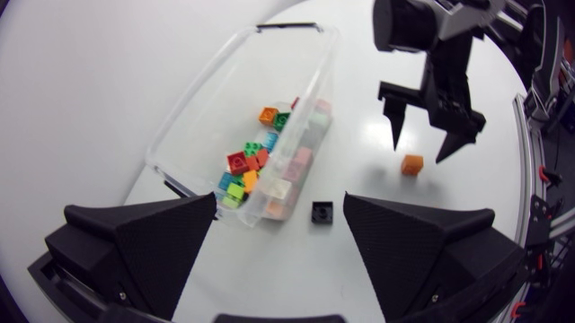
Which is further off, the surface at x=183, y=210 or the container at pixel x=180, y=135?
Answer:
container at pixel x=180, y=135
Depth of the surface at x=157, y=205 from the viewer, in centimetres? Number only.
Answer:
7
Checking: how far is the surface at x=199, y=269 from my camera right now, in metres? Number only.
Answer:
0.31
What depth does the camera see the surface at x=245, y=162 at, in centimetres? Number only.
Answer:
35
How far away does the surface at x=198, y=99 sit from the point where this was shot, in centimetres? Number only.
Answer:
29
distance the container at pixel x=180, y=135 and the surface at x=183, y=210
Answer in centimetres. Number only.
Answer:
23
